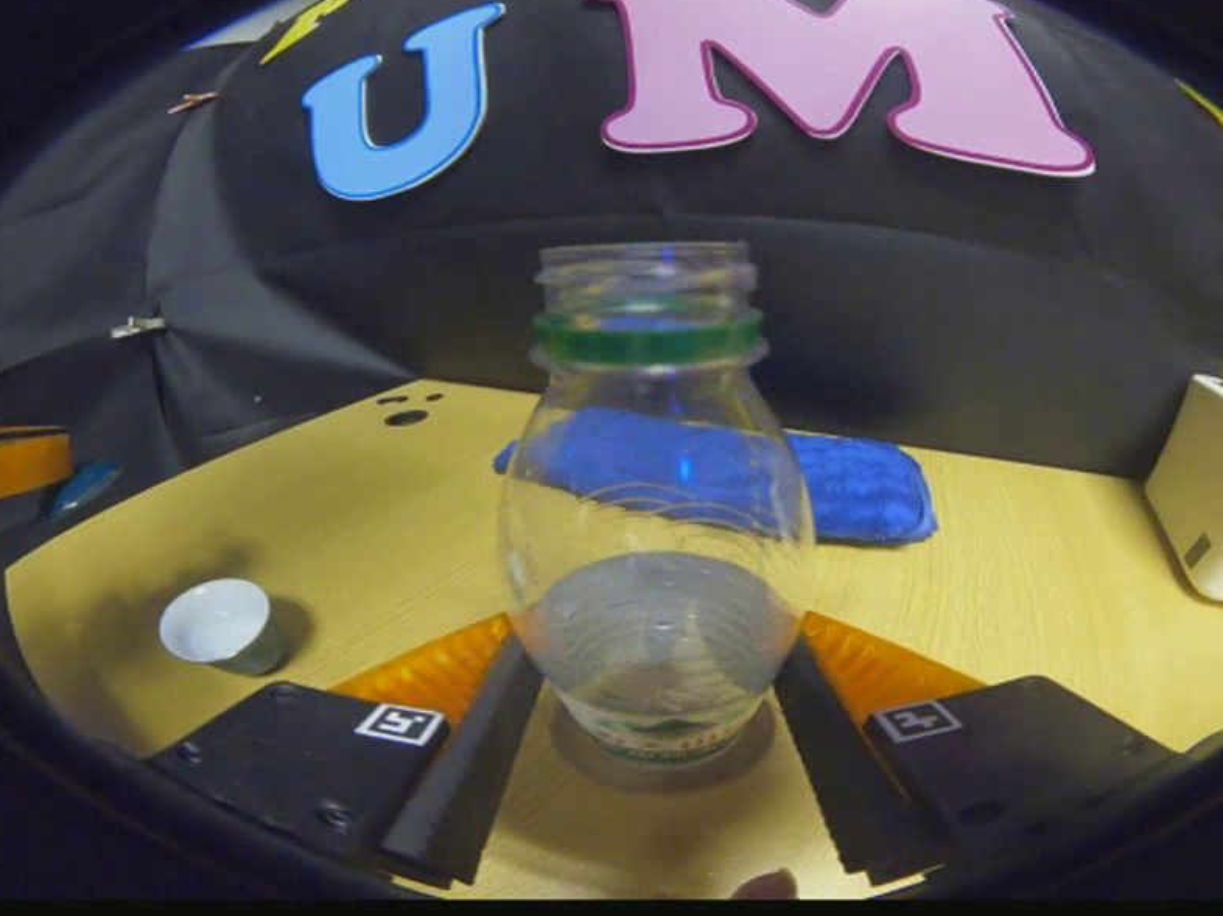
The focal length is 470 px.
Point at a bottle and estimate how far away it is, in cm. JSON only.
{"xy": [654, 512], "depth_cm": 8.1}
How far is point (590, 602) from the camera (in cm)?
8.7
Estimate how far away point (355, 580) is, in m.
0.251
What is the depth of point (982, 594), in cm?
22.6
